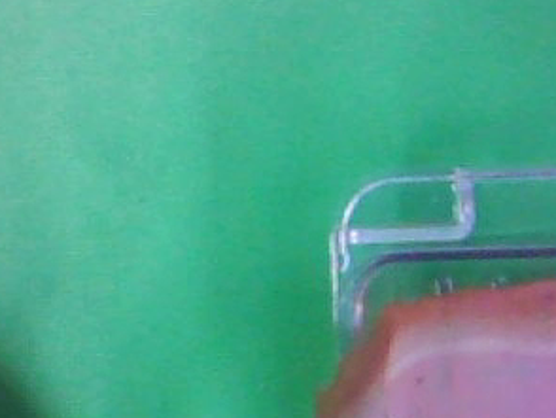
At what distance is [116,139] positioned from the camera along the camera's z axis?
20.1 cm

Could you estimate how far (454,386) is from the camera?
0.180 metres

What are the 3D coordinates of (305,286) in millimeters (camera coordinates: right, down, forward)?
(6, 16, 196)

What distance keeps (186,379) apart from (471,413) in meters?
0.060

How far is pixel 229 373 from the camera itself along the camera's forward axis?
19.8 centimetres

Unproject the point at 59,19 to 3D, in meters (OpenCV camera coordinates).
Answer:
(-0.046, -0.039, 0.202)

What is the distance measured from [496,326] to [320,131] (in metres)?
0.053

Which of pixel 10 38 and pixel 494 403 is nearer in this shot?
pixel 494 403

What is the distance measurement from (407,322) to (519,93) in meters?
0.053

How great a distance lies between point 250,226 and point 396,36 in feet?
0.160

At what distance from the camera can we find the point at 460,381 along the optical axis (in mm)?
181

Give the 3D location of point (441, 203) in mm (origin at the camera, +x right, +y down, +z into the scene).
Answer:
(33, -1, 191)

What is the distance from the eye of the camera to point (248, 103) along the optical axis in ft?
0.647

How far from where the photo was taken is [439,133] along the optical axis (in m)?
0.192

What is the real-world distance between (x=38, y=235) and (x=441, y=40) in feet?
0.308

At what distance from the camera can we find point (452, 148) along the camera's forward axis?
7.56 inches

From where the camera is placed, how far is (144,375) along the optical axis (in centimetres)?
20.1

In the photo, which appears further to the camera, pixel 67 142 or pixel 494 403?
pixel 67 142

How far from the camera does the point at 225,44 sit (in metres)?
0.197

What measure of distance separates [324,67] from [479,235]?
4.7cm
